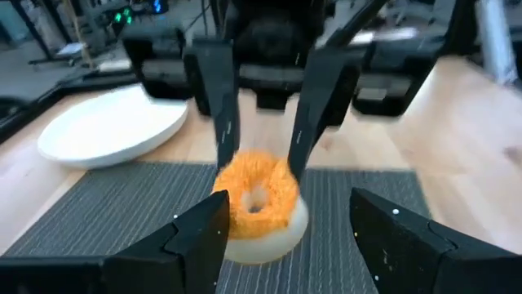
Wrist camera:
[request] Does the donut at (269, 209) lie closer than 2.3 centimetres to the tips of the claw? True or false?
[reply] true
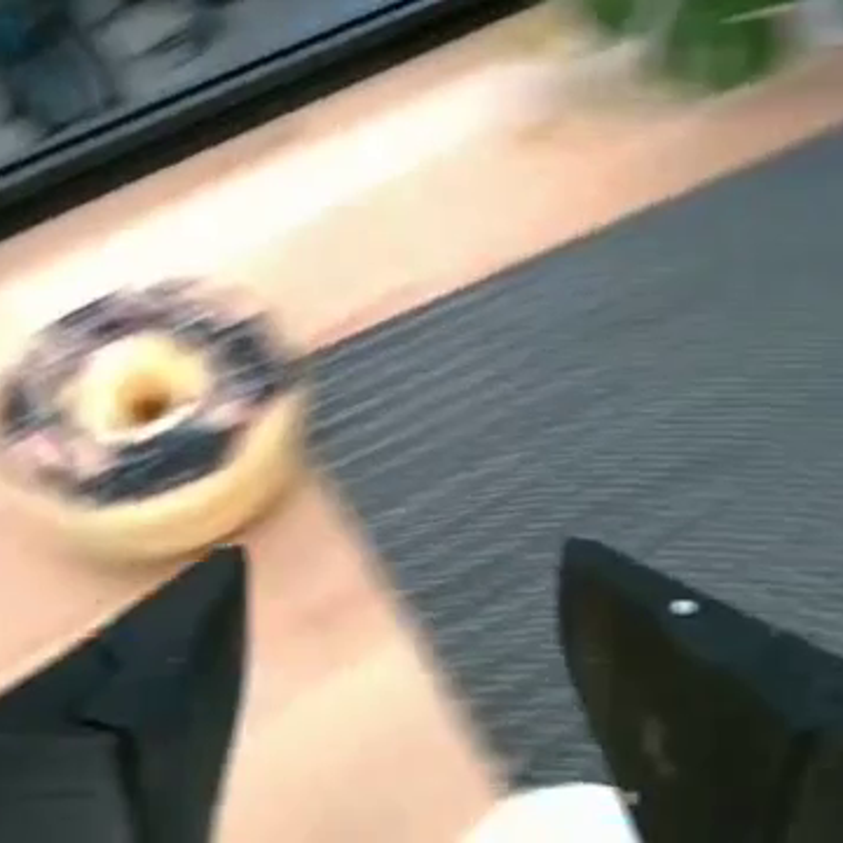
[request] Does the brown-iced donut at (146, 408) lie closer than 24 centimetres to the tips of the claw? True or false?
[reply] true
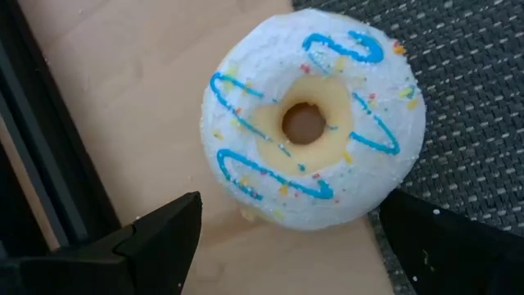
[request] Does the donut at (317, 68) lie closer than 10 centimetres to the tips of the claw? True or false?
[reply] true
